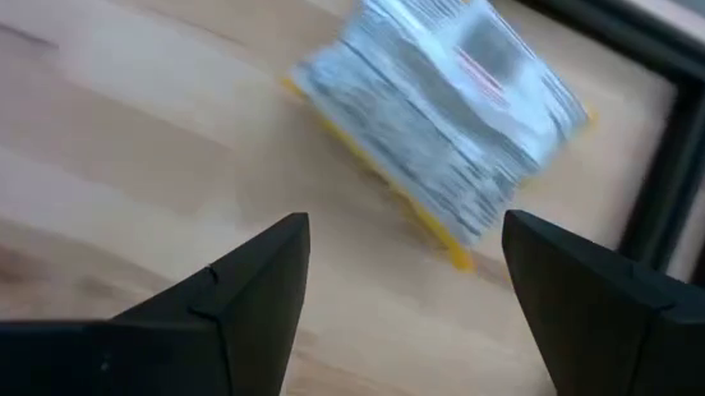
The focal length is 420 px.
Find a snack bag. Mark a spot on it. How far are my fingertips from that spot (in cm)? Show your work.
Where the fingertips would meet: pixel (416, 233), depth ~ 10.9 cm
Snack bag: pixel (431, 88), depth ~ 18.5 cm
Ahead = object depth - fingertip depth = 18.5 - 10.9 = 7.6 cm
Right of the fingertips ~ 1.4 cm
Down from the fingertips ~ -5.1 cm
Distance = sqrt(ahead**2 + right**2 + down**2) = sqrt(7.6**2 + 1.4**2 + (-5.1)**2) = 9.3 cm
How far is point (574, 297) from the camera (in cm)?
8.2
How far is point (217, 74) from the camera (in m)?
0.215
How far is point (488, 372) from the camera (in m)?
0.238
